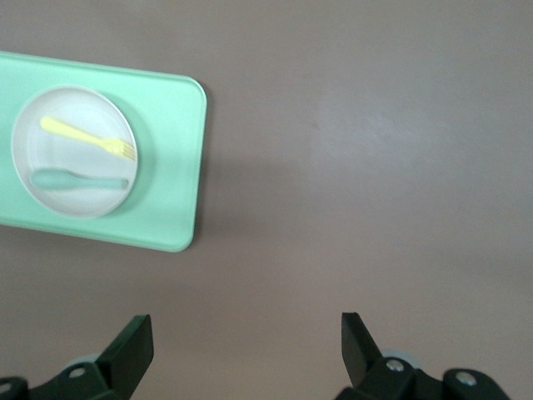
Measured at the fingertips, my distance to the fork at (119, 147) is 415 millimetres.
For a straight-on approach to the tray at (163, 106), shift the end effector 143 millimetres to the left and 164 millimetres up.
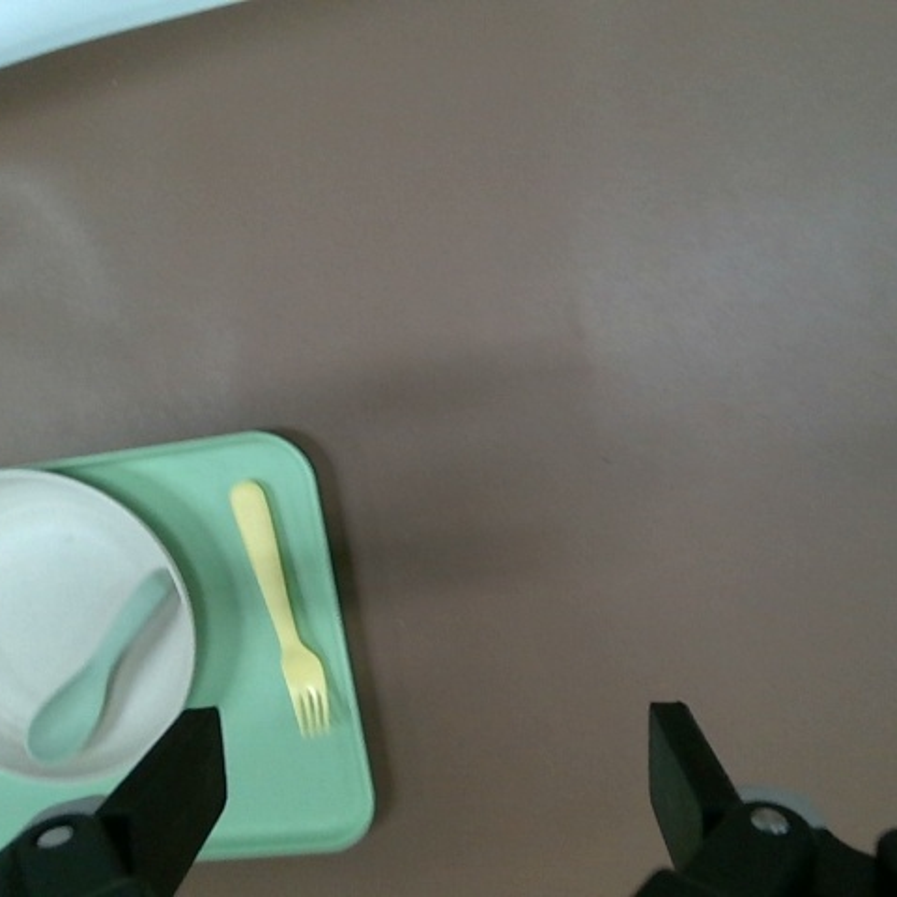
Measured at the fingertips, my distance to the plate at (14, 578) is 409 millimetres.
For a straight-on approach to the spoon at (66, 718), shift the end effector 258 millimetres to the left and 147 millimetres down.
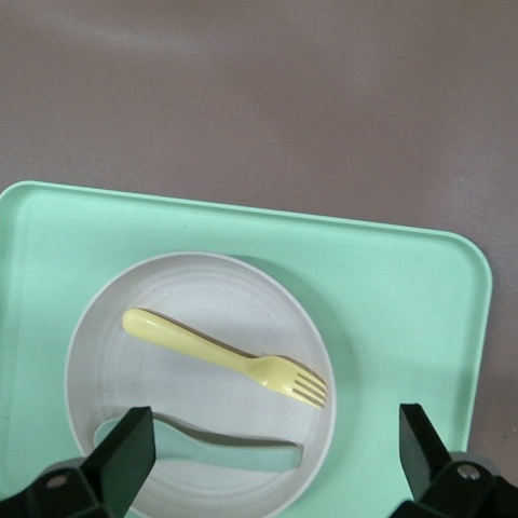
Measured at the fingertips, my distance to the plate at (217, 294) is 158 millimetres.
For a straight-on approach to the spoon at (180, 442), shift the end effector 81 millimetres to the left and 94 millimetres down.
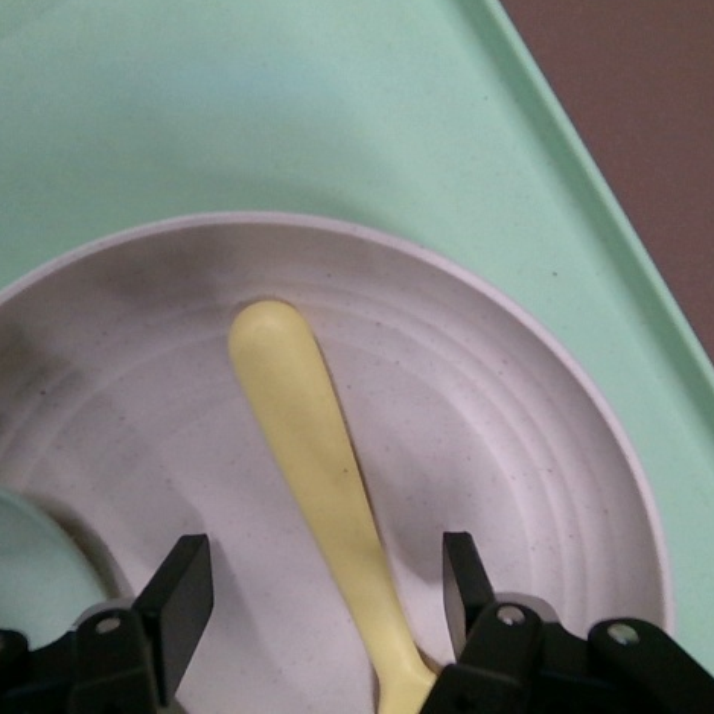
Measured at the fingertips, my distance to the tray at (55, 116) is 143 millimetres.
For a straight-on approach to the plate at (86, 395), shift the end effector 61 millimetres to the left and 50 millimetres up.
